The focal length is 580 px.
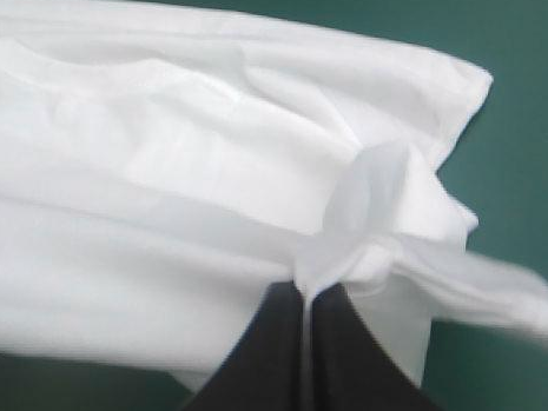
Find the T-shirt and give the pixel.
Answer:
(156, 211)

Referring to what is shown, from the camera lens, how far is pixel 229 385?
83 millimetres

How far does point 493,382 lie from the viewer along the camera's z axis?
29.8 centimetres

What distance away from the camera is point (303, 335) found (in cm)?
10.1

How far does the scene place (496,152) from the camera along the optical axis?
1.062 ft

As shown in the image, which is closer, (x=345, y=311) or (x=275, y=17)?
(x=345, y=311)

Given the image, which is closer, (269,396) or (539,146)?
(269,396)

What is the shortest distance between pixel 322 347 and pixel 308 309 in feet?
0.042

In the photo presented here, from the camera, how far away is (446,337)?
308 mm

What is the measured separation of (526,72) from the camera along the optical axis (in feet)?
1.080

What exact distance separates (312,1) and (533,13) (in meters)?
0.137

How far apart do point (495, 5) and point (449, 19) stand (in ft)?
0.091

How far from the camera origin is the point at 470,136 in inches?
12.97

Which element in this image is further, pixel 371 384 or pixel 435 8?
pixel 435 8

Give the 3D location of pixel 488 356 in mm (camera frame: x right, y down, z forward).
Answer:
(110, 77, 301)

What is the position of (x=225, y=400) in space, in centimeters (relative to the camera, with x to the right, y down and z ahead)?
(-0.6, 2.6, 7.8)

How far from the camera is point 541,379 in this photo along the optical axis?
0.293 m

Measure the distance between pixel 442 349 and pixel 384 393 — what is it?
24.5cm
